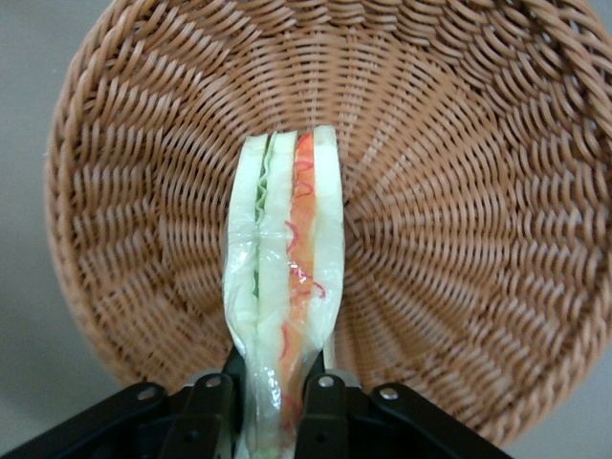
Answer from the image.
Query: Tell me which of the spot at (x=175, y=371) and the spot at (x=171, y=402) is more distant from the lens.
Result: The spot at (x=175, y=371)
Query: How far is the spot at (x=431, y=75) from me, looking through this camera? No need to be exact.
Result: 20 cm
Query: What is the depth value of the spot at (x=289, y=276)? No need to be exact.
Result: 14 cm
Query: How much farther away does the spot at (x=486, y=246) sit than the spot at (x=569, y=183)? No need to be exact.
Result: 3 cm
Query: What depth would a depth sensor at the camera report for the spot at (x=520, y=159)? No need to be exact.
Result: 20 cm
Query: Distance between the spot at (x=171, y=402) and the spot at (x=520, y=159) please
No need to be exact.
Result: 20 cm
